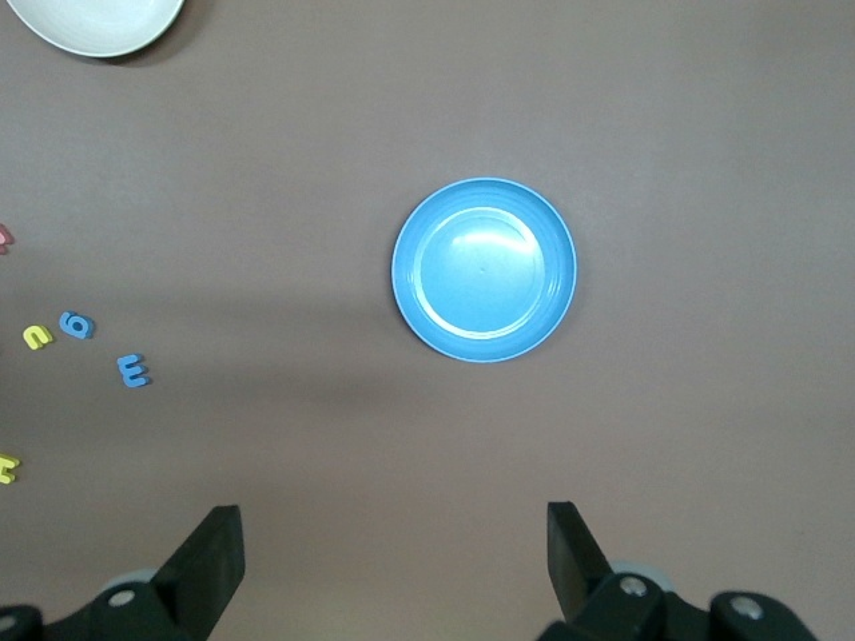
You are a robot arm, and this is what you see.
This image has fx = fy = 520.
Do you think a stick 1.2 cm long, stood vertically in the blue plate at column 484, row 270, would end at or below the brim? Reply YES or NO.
YES
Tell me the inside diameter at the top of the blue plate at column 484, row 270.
approx. 18.7 cm
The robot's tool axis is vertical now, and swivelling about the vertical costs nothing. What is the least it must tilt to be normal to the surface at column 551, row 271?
approx. 20 deg
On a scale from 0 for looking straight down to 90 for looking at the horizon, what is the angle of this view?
approx. 8 deg
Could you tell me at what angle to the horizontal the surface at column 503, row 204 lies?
approx. 17 deg
